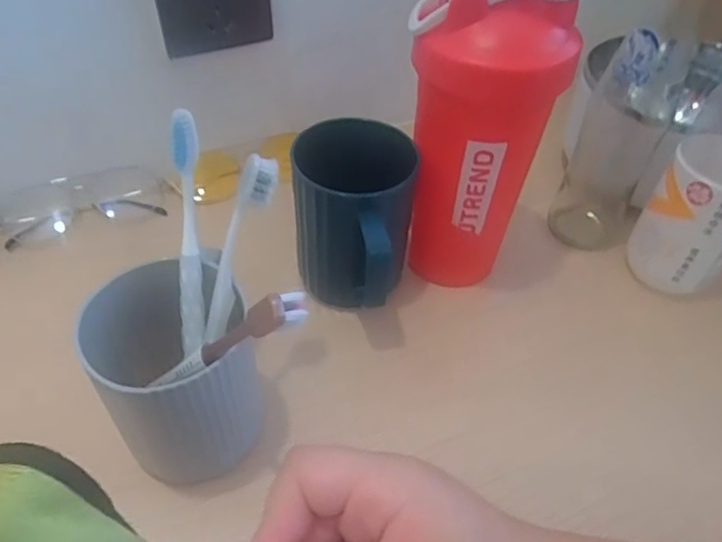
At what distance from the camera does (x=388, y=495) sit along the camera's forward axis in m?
0.201

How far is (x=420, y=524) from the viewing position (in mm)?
197

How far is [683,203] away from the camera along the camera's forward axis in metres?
0.386

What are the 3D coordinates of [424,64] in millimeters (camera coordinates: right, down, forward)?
(36, -116, 324)

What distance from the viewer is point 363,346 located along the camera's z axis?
0.398 m

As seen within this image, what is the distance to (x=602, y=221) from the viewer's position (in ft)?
1.576

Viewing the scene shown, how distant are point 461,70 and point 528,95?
4.1 centimetres

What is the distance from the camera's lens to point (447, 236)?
1.306ft

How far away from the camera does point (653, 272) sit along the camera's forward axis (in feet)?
1.401

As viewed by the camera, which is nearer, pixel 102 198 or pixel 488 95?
pixel 488 95

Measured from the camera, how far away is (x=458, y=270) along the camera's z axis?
16.75 inches

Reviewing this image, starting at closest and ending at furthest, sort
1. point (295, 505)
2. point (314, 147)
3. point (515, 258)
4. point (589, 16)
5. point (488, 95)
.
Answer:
point (295, 505) < point (488, 95) < point (314, 147) < point (515, 258) < point (589, 16)

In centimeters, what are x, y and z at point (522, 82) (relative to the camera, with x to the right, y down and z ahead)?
(8.8, -10.2, 31.3)

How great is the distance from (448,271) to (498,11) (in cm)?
18.5

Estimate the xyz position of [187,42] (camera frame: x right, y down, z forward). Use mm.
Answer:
(-129, -170, 420)

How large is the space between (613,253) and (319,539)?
348 millimetres

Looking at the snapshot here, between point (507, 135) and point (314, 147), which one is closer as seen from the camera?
point (507, 135)

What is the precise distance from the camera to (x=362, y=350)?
15.62 inches

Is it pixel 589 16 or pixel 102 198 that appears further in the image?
pixel 589 16

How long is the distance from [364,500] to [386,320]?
0.693 ft

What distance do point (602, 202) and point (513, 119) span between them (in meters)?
0.186

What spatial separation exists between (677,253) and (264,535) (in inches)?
13.45

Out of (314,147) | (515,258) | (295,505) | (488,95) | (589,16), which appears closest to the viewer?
(295,505)
